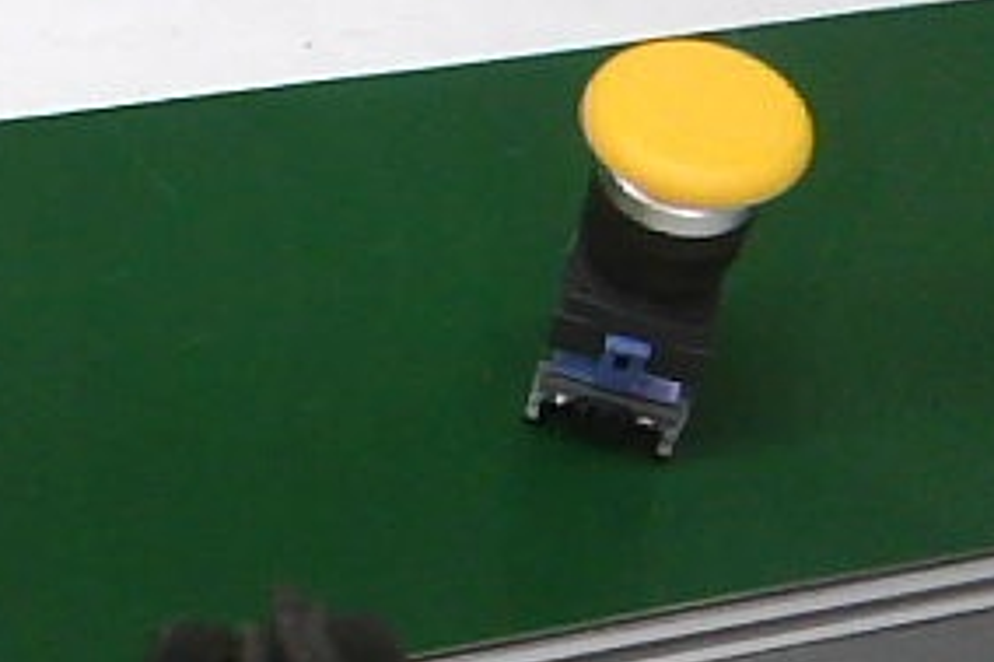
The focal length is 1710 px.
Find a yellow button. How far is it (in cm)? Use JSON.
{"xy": [694, 120], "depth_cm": 27.6}
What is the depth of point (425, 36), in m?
0.51
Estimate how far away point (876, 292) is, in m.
0.36
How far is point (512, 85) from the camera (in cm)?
39.6
